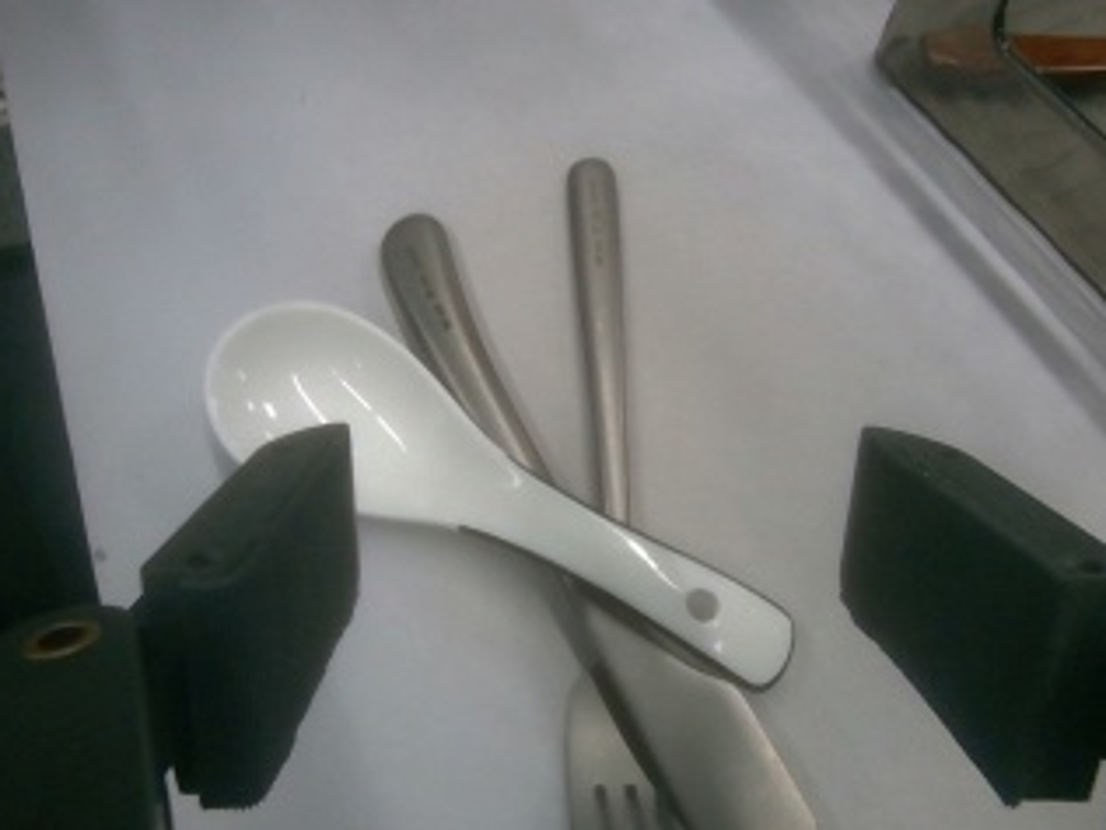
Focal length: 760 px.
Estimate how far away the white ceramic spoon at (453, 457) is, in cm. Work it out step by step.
Physical size ≈ 12.0 cm
Edge pixels: (216, 353), (729, 578)
Size in pixels = √((729 - 216)² + (578 - 353)²) = 560 px
Depth = focal length × physical size / size in pixels = 760 × 12.0 / 560 = 16.3 cm
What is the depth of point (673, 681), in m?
0.15
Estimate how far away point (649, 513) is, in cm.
17.1
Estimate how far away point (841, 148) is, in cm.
21.4
